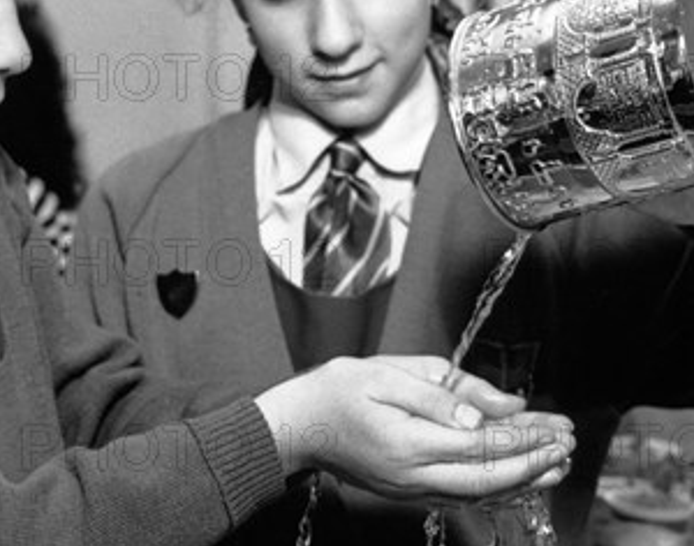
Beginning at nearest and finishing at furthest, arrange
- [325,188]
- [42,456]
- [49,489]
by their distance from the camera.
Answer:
[49,489] < [42,456] < [325,188]

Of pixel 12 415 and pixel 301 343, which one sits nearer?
pixel 12 415

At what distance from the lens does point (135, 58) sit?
139 inches

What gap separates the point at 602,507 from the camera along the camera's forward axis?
80.0 inches

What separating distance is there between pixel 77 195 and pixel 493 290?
1.24 meters

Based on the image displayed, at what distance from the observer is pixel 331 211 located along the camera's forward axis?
51.6 inches

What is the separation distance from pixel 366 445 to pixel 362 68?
0.37 meters

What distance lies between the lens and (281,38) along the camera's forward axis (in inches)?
49.5

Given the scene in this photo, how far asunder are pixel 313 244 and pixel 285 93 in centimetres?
13

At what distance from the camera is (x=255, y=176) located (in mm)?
1335

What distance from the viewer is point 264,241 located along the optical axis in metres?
1.31

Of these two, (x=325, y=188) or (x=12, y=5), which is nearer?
(x=12, y=5)

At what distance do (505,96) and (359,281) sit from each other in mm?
366

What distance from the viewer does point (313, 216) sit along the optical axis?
4.31ft

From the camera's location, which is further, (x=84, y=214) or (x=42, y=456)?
(x=84, y=214)

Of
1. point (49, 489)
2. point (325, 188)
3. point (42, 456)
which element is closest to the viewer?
point (49, 489)

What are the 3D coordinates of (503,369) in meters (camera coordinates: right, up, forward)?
(0.11, -0.07, 1.27)

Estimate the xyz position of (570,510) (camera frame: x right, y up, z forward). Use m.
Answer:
(0.17, -0.18, 1.34)

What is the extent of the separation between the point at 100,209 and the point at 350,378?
462mm

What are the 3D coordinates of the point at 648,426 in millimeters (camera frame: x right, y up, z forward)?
(488, -248, 2814)

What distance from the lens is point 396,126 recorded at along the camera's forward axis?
51.6 inches

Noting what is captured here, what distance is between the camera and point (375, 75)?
49.4 inches

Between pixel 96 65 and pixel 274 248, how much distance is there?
2.18m
